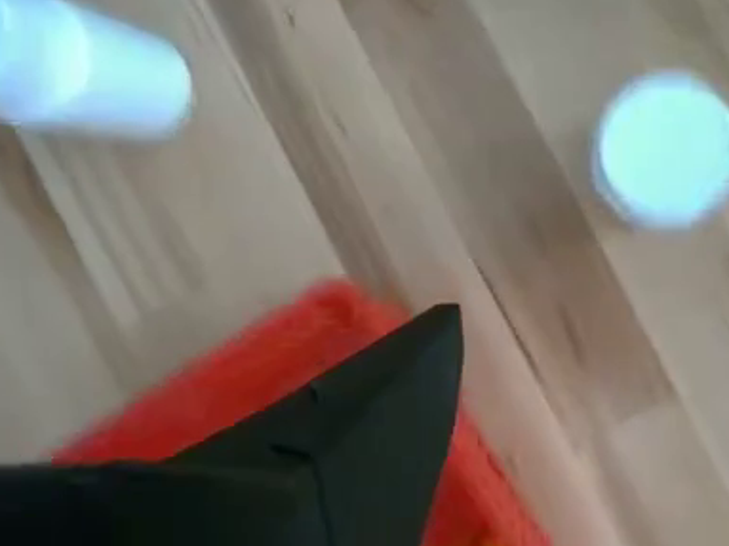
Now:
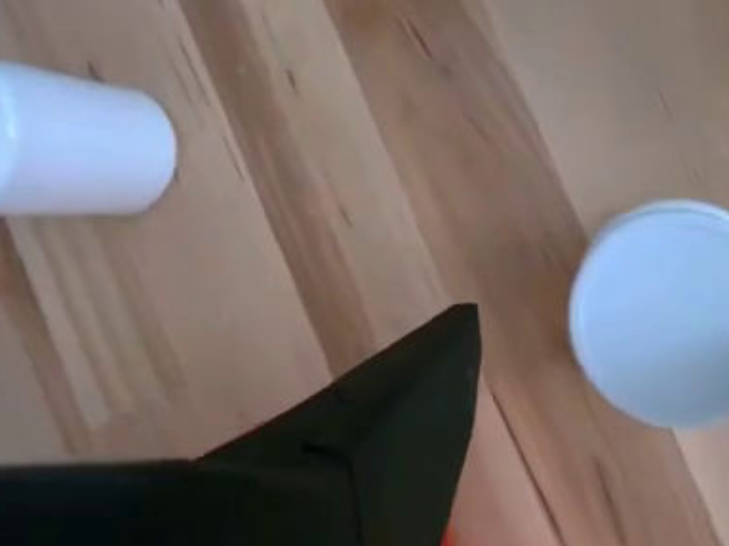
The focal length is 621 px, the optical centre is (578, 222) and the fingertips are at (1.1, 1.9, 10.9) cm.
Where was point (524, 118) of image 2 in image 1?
[488, 46]
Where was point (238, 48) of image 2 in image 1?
out of view
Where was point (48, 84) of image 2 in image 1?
[101, 21]
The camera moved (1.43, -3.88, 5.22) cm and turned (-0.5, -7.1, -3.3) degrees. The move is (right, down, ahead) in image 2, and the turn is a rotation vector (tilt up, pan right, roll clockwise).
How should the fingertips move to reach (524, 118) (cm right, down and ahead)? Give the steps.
Same point in image 1: (488, 46)
Lens distortion: small
With the camera's turn undone = (488, 46) rotated by (0.5, 7.1, 3.3) degrees = (576, 39)
Parallax in y = 39 - 118 = -79 px
Pixels from centre = 39 - 222 = -183 px
Depth = (focal length * move down - pixels from centre * move ahead) / parallax = (621 * (-3.88) - (-183) * 5.22) / (-79) = (-2409.48 - (-955.26)) / (-79) = -1454.22 / (-79) = 18.4 cm
Right of the camera = (x - centre x) * depth / focal length = (524 - 578) * 18.4 / 621 = -1.6 cm
Down from the camera = (y - centre y) * depth / focal length = (118 - 222) * 18.4 / 621 = -3.1 cm
From the fingertips = (right, down, depth) - fingertips = (-1.6, -3.1, 18.4) - (1.1, 1.9, 10.9) = (-2.7, -5.0, 7.5) cm
Between the fingers? no
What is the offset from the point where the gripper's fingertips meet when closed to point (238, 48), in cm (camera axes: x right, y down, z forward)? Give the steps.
Same point in image 1: out of view, so can't triangulate
Estimated depth ~ 19.1 cm
Right of the camera ~ -10.6 cm
Down from the camera ~ -5.4 cm
From the fingertips = (right, down, depth) - fingertips = (-10.6, -5.4, 19.1) - (1.1, 1.9, 10.9) = (-11.7, -7.3, 8.2) cm
Between the fingers? no
